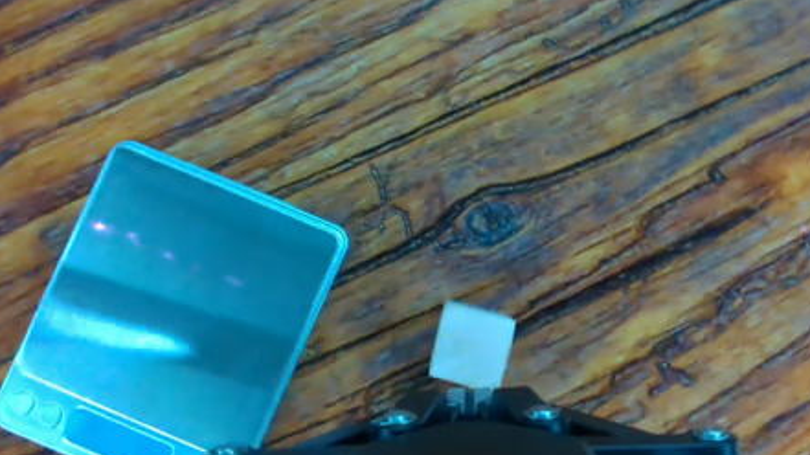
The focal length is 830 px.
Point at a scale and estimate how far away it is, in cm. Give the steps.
Location: (171, 323)
Opposite edges: (54, 276), (288, 378)
Apparent size = sqrt((288 - 54)^2 + (378 - 276)^2) = 255 px
Actual size ≈ 9.8 cm
Distance = focal length * actual size / apparent size = 830 * 9.8 / 255 = 31.9 cm
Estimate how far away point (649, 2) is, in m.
0.341
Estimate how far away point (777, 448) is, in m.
0.333
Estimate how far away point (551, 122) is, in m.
0.340
